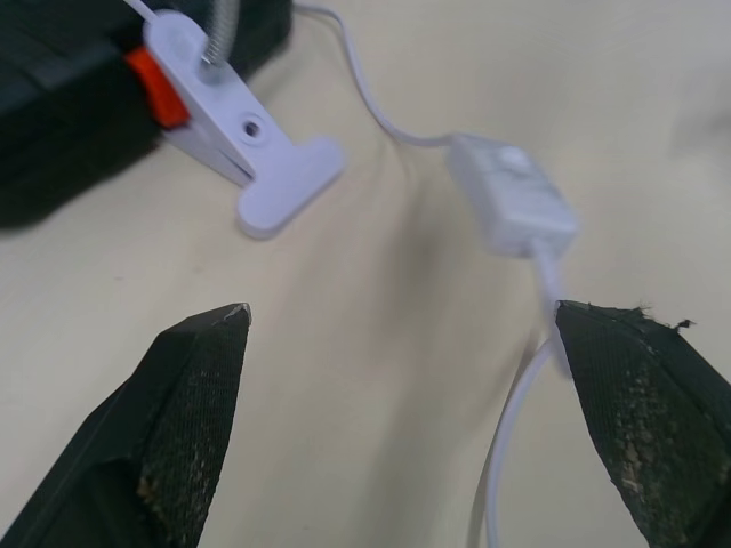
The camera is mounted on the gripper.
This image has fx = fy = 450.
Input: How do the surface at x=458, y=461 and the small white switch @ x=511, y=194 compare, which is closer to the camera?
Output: the small white switch @ x=511, y=194
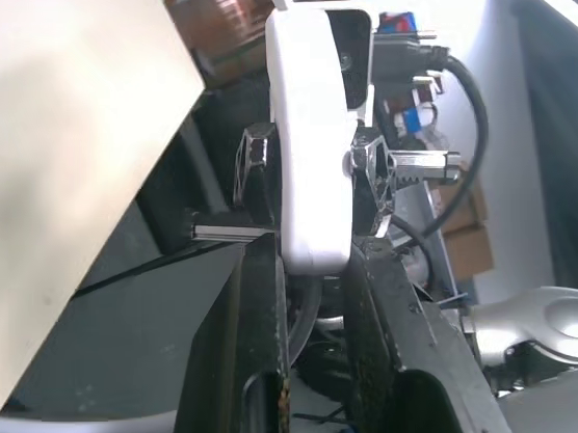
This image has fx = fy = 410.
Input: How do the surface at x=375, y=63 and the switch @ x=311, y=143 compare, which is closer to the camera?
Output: the switch @ x=311, y=143
